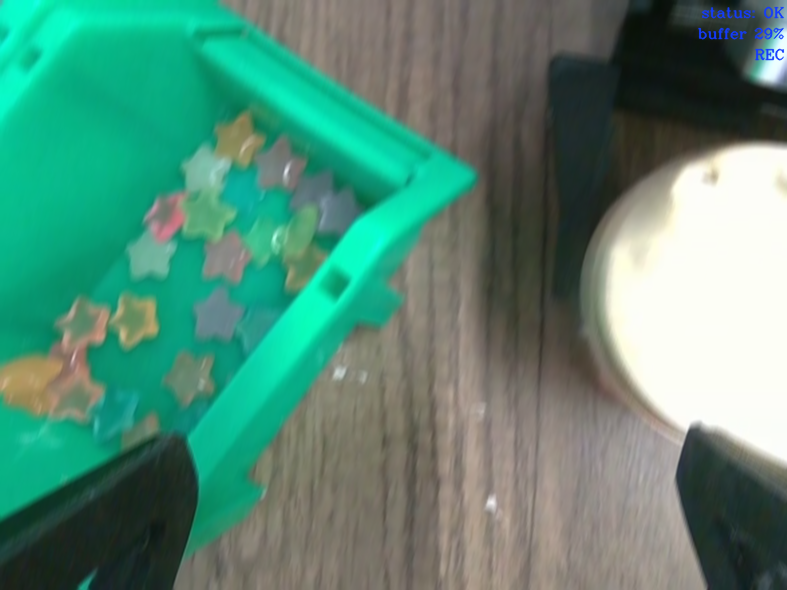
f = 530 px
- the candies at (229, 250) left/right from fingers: 3 inches to the left
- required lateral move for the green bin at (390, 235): Left
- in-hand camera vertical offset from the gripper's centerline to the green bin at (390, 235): 1 inch up
